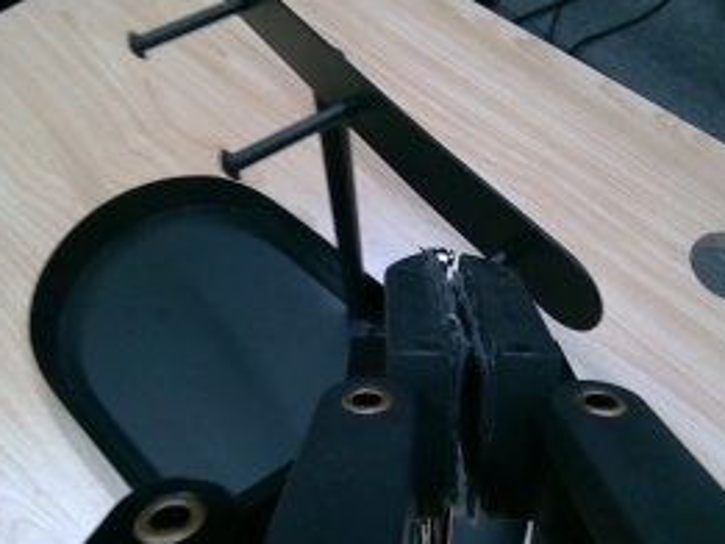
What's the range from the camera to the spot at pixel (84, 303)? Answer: Approximately 36.5 cm
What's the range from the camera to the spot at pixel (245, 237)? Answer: Approximately 38.2 cm
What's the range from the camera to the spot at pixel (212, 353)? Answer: Approximately 34.5 cm
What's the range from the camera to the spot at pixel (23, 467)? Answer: Approximately 31.9 cm
